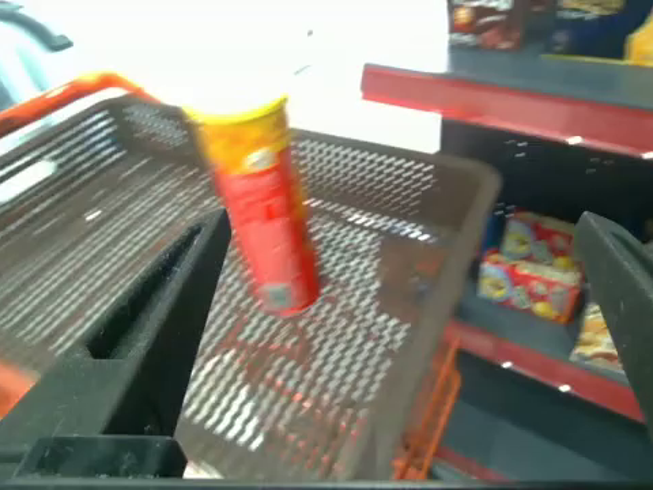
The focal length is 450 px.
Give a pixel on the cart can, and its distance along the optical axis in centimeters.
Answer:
[259, 204], 34.3 centimeters

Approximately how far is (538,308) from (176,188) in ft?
1.962

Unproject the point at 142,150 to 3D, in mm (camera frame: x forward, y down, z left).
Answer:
(656, -133, 258)

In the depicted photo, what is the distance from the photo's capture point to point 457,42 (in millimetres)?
543

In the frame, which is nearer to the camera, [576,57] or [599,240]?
[599,240]

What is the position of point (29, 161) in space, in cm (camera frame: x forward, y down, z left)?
(56.9, -10.0, 35.5)

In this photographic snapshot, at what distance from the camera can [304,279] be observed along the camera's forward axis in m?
0.416

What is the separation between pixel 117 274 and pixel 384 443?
369mm

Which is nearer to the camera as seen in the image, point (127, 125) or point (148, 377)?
point (148, 377)

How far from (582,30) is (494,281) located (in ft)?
1.322

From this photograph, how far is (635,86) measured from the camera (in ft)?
1.441

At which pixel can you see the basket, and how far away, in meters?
(55,217), 0.587 meters

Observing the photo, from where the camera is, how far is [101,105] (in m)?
0.616

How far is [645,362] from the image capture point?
90mm

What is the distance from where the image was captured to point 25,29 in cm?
150.8

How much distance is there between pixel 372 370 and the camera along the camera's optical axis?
39.6cm

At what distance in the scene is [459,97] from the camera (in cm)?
49.7

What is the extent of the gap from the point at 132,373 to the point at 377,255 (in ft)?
1.368

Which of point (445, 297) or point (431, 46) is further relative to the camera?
point (431, 46)
